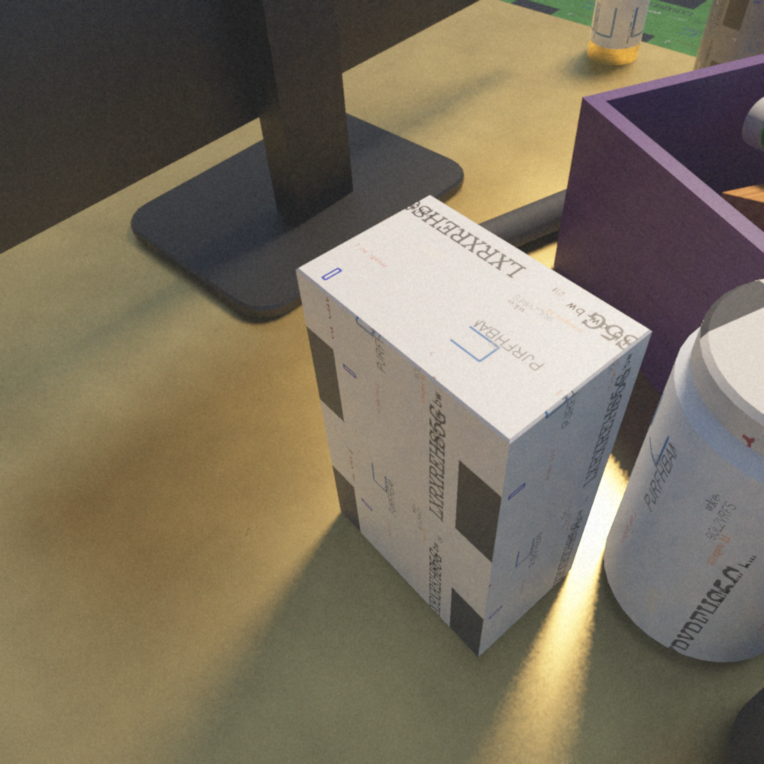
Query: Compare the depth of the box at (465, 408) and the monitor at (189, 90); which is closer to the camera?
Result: box
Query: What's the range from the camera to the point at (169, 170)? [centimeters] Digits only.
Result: 58.3
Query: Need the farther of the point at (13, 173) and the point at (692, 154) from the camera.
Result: point at (692, 154)
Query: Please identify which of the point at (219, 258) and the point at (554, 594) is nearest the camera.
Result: point at (554, 594)
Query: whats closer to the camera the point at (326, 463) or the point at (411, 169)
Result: point at (326, 463)
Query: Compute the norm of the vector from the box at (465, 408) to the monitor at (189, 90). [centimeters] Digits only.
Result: 31.7
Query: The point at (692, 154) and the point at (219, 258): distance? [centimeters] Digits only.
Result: 31.6
